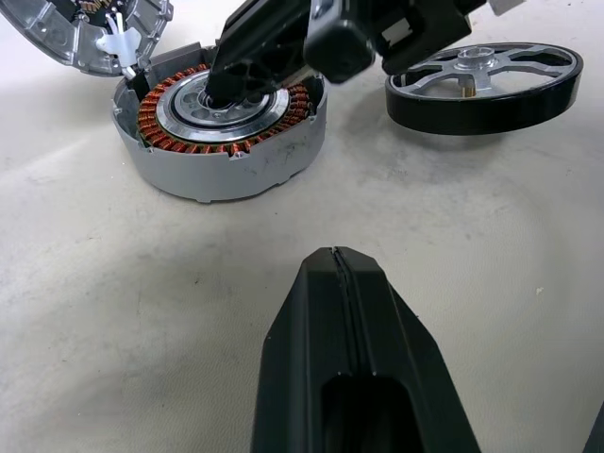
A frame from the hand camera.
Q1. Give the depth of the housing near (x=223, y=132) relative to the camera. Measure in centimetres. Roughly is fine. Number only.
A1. 15

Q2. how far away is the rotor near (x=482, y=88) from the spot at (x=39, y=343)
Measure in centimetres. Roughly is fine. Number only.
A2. 19

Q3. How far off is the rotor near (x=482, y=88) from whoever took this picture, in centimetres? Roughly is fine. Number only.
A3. 15

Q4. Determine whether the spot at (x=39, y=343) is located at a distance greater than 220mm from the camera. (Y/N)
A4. N

